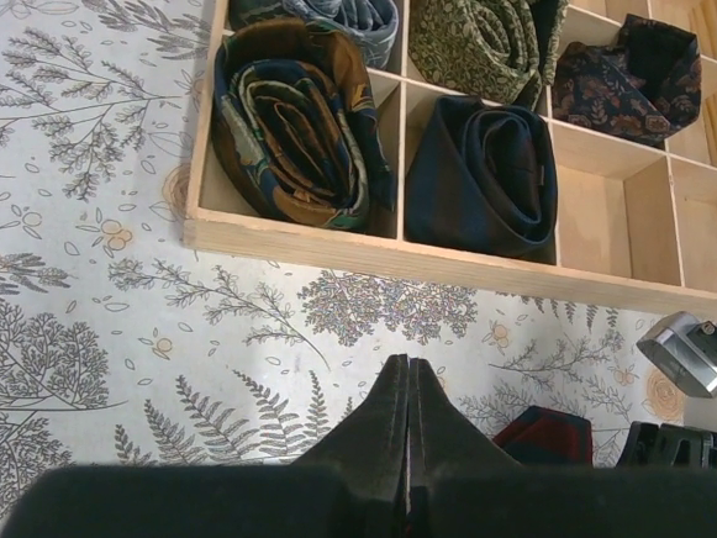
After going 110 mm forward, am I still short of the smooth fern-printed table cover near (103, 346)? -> nope
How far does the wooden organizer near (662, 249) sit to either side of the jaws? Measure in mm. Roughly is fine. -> 185 mm right or so.
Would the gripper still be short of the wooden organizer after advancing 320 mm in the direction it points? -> nope
